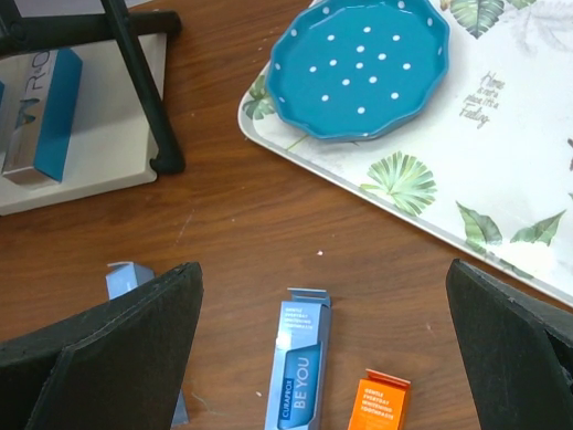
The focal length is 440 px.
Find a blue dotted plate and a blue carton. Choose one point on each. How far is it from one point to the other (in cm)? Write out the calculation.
Blue dotted plate: at (360, 62), depth ~ 46.4 cm
Blue carton: at (292, 425), depth ~ 34.6 cm
Gap across the image ~ 33.8 cm
Depth gap = 46.4 - 34.6 = 11.8 cm
Distance = sqrt(gap across the image**2 + depth gap**2) = sqrt(33.8**2 + 11.8**2) = 35.8 cm
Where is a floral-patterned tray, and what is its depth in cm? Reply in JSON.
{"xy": [530, 165], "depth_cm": 39.0}
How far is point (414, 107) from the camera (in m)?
0.42
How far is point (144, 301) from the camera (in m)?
0.11
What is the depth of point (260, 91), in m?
0.49
